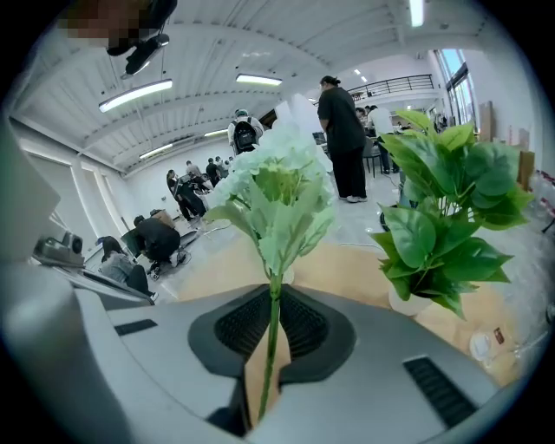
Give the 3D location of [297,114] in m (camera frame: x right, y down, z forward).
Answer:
(0.706, -3.628, 3.764)

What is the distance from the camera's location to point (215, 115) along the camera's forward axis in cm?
346.5

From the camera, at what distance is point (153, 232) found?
50.43 inches

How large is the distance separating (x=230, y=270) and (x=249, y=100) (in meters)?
4.842

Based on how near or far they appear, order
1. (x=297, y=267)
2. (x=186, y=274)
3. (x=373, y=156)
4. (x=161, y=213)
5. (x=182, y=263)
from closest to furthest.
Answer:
1. (x=297, y=267)
2. (x=186, y=274)
3. (x=182, y=263)
4. (x=373, y=156)
5. (x=161, y=213)

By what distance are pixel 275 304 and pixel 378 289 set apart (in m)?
0.281

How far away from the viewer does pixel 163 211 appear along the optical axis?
338.4 centimetres

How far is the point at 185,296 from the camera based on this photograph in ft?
1.258

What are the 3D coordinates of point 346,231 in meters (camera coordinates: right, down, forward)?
(0.650, 0.107, 1.132)

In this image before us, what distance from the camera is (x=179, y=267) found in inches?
58.46

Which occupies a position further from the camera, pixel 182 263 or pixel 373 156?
pixel 373 156

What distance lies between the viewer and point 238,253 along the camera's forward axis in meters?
0.541

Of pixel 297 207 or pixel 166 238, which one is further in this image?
pixel 166 238

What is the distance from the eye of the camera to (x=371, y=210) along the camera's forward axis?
1.289 meters

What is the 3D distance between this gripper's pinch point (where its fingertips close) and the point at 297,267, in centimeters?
29.3

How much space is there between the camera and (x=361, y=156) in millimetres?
1309

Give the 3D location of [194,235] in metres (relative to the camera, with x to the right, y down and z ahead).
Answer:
(-1.602, 0.293, 2.326)

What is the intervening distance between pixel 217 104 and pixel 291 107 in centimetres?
239.8

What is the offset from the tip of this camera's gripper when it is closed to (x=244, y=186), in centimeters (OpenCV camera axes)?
(-2.0, -8.3, 0.4)

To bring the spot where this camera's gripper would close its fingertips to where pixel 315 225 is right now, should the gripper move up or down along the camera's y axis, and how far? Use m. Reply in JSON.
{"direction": "up", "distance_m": 0.048}

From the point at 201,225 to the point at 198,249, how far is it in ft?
3.802

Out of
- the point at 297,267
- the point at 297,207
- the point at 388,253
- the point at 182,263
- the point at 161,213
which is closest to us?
the point at 297,207

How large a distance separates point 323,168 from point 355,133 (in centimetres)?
160.4

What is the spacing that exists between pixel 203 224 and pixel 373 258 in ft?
10.528

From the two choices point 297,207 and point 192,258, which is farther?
point 192,258

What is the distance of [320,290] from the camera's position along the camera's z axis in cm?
29.0

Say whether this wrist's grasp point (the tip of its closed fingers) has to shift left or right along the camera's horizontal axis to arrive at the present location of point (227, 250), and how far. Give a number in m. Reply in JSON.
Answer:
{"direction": "left", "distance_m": 0.223}
